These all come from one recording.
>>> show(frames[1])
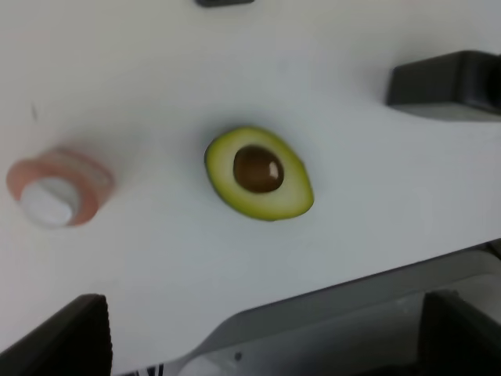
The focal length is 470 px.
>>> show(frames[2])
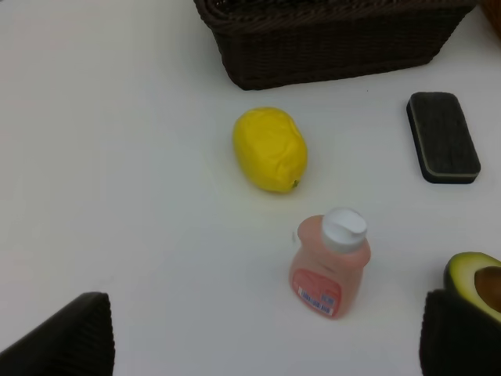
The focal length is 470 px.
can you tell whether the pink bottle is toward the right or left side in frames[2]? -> right
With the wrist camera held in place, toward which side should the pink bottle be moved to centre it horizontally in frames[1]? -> right
